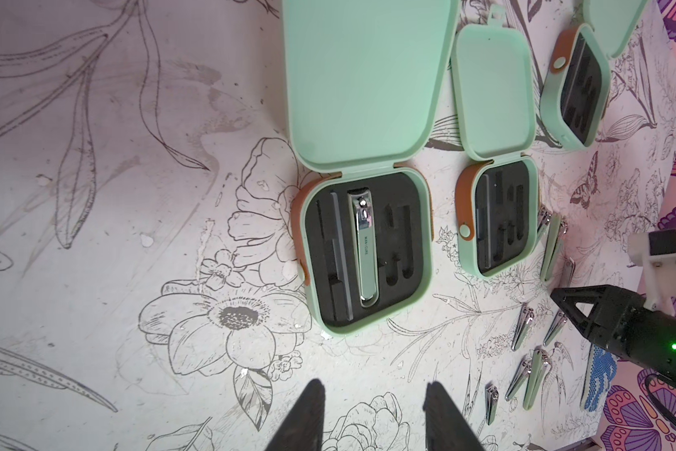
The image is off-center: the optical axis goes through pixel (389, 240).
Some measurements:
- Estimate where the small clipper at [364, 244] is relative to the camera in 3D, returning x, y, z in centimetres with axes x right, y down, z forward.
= (-1.0, 0.4, 20.5)
